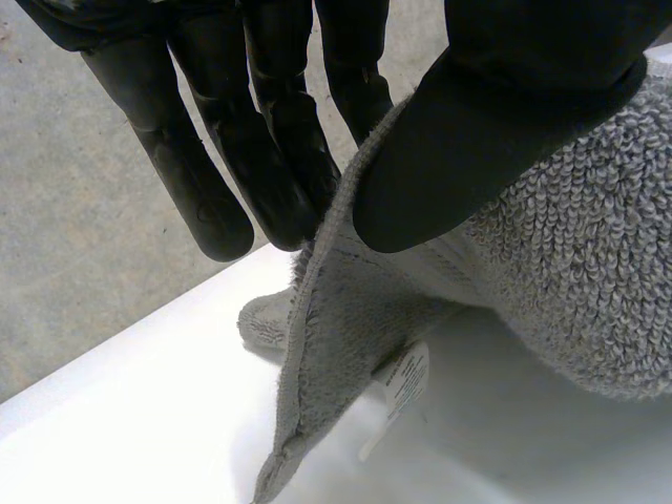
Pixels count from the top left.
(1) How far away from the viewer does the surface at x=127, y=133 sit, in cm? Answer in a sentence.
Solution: The surface at x=127, y=133 appears at a camera distance of 59.0 centimeters.
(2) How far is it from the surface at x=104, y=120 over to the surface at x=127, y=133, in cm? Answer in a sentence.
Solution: As the crow flies, the surface at x=104, y=120 to the surface at x=127, y=133 is 3.3 centimeters.
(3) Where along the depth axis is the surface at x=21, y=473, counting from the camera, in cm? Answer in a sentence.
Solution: In camera coordinates, the surface at x=21, y=473 has a depth of 36.3 centimeters.
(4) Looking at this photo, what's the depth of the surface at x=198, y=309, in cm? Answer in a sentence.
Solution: By my estimate, the surface at x=198, y=309 is 54.4 centimeters from the camera.
